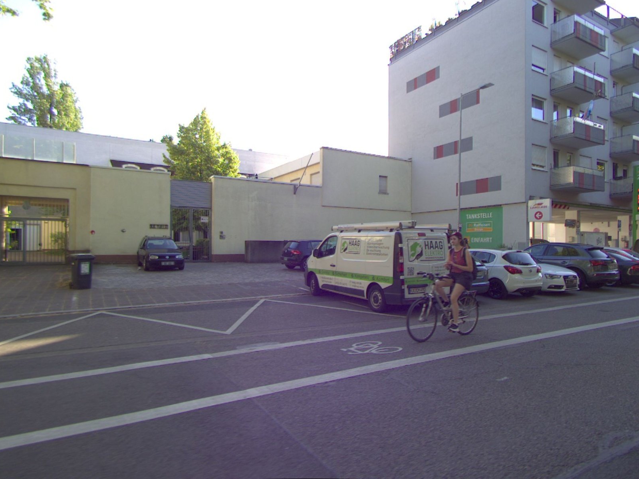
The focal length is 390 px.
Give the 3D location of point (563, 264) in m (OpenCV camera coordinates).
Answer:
(8.19, 0.80, 13.35)

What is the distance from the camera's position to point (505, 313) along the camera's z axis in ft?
29.5

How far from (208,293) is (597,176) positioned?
25.1 metres

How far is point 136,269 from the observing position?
17609mm

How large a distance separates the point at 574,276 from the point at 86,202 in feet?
71.3

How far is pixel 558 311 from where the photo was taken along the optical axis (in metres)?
9.18

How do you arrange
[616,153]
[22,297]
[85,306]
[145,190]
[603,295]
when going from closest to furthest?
[85,306] < [22,297] < [603,295] < [145,190] < [616,153]

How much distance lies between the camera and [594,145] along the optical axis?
27665 mm

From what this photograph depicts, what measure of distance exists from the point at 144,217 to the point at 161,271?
18.6ft

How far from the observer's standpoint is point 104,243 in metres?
20.4

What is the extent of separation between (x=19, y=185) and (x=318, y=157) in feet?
55.2

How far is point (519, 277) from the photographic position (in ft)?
38.5

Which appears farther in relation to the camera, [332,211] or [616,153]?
[616,153]

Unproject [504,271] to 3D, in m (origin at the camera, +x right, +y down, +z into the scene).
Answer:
(5.46, 0.92, 11.75)

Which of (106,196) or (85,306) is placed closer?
(85,306)

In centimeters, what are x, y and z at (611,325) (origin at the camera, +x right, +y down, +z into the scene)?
(541, 154, 738)

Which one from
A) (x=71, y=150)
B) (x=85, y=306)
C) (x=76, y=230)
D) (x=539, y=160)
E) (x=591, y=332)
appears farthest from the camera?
(x=71, y=150)

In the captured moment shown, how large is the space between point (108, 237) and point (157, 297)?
11717 mm

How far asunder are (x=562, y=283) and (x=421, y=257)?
6.81 meters

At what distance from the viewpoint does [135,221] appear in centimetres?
2115

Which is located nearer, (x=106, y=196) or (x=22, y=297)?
(x=22, y=297)

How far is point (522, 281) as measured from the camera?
38.6 feet

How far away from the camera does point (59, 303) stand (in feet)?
32.8
